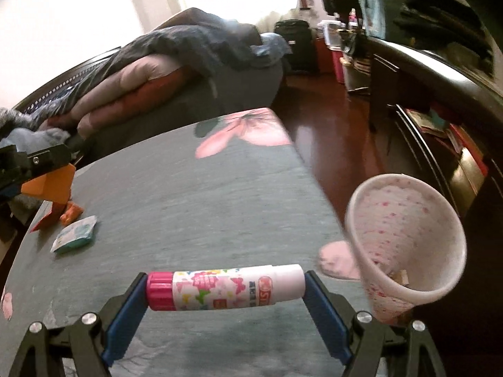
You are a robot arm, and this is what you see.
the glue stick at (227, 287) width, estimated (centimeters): 2
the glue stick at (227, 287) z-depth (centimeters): 10
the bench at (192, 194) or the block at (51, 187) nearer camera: block
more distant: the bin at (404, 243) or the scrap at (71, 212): bin
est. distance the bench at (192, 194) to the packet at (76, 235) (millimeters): 169
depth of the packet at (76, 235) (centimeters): 23
